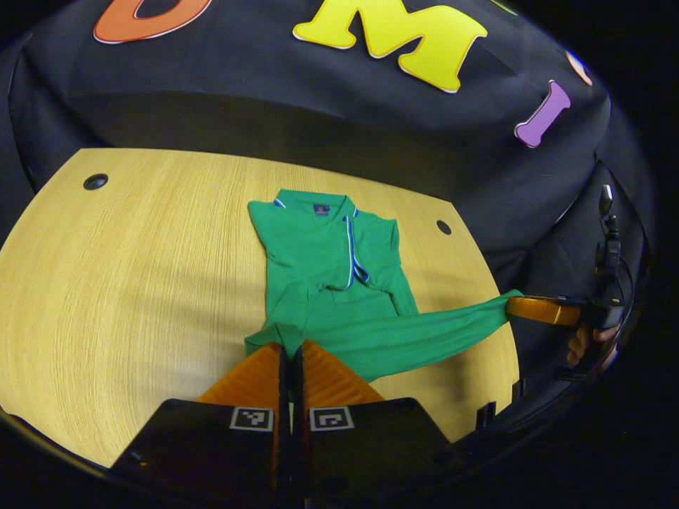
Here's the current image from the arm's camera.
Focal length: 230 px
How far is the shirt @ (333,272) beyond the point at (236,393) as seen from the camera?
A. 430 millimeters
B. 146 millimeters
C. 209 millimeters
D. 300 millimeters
C. 209 millimeters
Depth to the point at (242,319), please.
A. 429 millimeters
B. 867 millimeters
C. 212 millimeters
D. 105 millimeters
C. 212 millimeters
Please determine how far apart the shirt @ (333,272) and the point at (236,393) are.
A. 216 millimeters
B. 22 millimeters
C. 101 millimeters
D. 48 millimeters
A. 216 millimeters
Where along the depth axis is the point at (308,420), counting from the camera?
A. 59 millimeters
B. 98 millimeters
A. 59 millimeters
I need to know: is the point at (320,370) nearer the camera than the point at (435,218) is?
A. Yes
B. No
A. Yes
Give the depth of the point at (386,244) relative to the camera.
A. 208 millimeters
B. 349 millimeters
B. 349 millimeters
